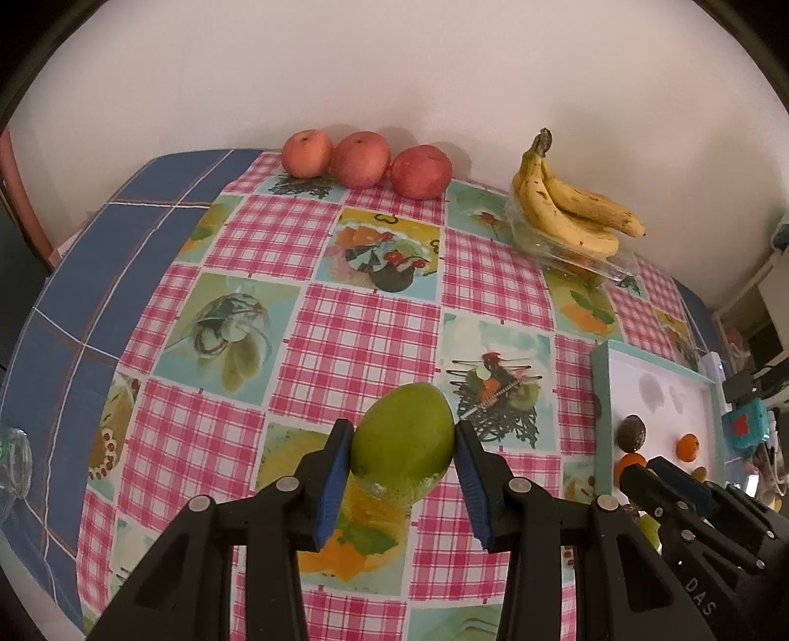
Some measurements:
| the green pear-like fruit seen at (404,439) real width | 3.4 centimetres |
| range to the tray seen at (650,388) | 27.3 centimetres |
